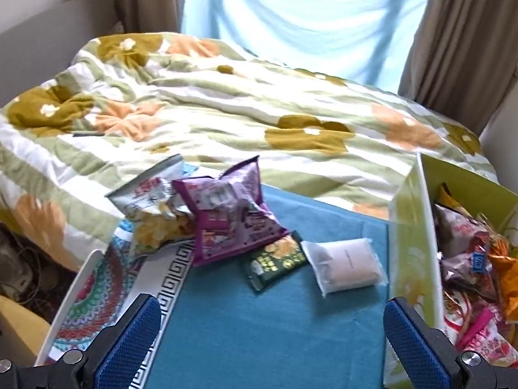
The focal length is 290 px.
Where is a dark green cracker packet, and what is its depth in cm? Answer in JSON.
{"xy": [274, 260], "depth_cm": 38.2}
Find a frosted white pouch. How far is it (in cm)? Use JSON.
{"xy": [342, 264], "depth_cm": 36.1}
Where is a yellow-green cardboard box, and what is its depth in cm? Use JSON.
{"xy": [413, 250], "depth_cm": 31.9}
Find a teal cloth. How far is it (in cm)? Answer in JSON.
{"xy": [269, 382], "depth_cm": 28.9}
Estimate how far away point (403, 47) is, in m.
1.226
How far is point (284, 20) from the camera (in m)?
1.255
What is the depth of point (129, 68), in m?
0.942
